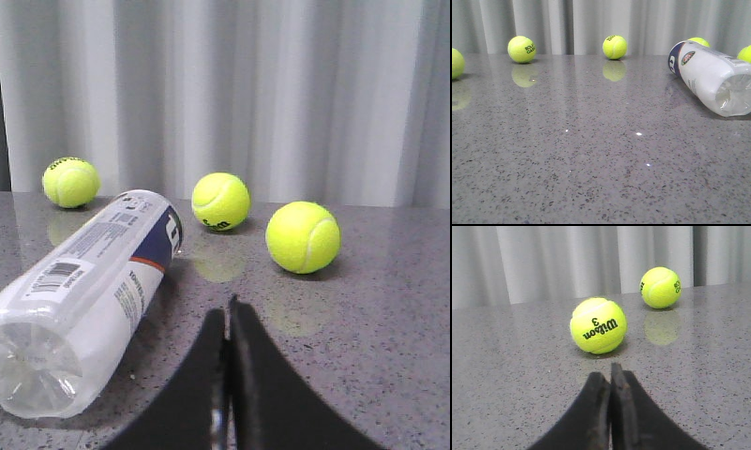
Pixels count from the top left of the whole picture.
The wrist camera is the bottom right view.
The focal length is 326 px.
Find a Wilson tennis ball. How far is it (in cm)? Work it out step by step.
Pixel: (599, 326)
Edge pixels: (569, 325), (627, 325)
Size in the image = 627 - 569 = 58 px
Physical size ~ 6.7 cm
Distance from the camera = focal length * physical size / size in the image = 326 * 6.7 / 58 = 37.7 cm
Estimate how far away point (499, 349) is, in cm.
44.4
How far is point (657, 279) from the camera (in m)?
0.518
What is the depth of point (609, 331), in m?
0.369
